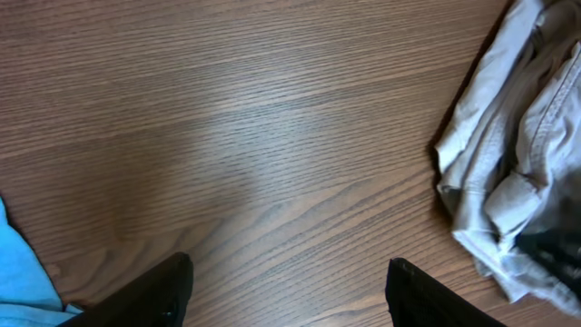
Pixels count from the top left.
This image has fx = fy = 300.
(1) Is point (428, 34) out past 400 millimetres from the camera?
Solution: No.
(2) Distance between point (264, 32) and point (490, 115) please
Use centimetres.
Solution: My estimate is 26.1 centimetres.
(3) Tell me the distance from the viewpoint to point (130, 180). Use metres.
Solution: Roughly 0.244 metres from the viewpoint.
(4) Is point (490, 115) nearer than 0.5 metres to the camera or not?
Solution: Yes.
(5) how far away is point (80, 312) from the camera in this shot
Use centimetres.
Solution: It's about 23.7 centimetres away.
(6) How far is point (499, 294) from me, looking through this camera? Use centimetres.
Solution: Around 35.1 centimetres.
